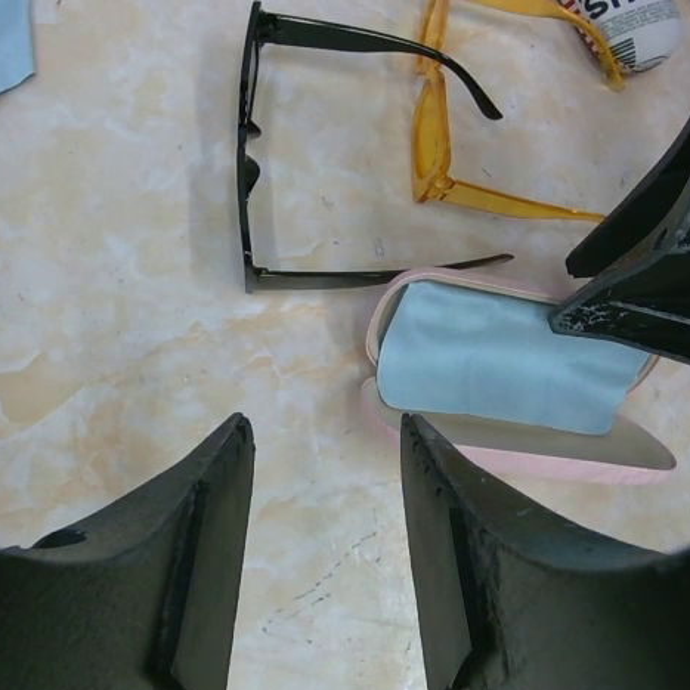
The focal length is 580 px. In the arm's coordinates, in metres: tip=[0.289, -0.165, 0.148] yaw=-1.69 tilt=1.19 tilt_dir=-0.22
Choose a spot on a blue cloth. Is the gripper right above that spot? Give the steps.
Blue cloth: pixel (475, 353)
Where the gripper would land: (258, 478)
Gap right in the image ≈ 0.103 m
Gap up in the image ≈ 0.063 m
Image right, in the arm's axes = (cos(yaw), sin(yaw)) = (cos(-1.69), sin(-1.69)) = (-0.119, -0.993)
Image up, in the arm's axes = (-sin(yaw), cos(yaw)) = (0.993, -0.119)
Move = gap right × image right + gap up × image up = 0.103 × (-0.119, -0.993) + 0.063 × (0.993, -0.119) = (0.050, -0.110) m
Goal = tip + move = (0.289, -0.165) + (0.050, -0.110) = (0.339, -0.275) m
Distance to move = √(0.050² + (-0.110)²) = 0.121 m
Lined up (within 0.02 m)? 0.121 ≥ 0.02, so no
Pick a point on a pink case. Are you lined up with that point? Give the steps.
Pink case: pixel (627, 457)
Where the gripper would land: (258, 478)
Gap right in the image ≈ 0.172 m
Gap up in the image ≈ 0.011 m
Image right, in the arm's axes = (cos(yaw), sin(yaw)) = (cos(-1.69), sin(-1.69)) = (-0.119, -0.993)
Image up, in the arm's axes = (-sin(yaw), cos(yaw)) = (0.993, -0.119)
Move = gap right × image right + gap up × image up = 0.172 × (-0.119, -0.993) + 0.011 × (0.993, -0.119) = (-0.010, -0.172) m
Goal = tip + move = (0.289, -0.165) + (-0.010, -0.172) = (0.279, -0.337) m
Distance to move = √((-0.010)² + (-0.172)²) = 0.172 m
Lined up (within 0.02 m)? 0.172 ≥ 0.02, so no
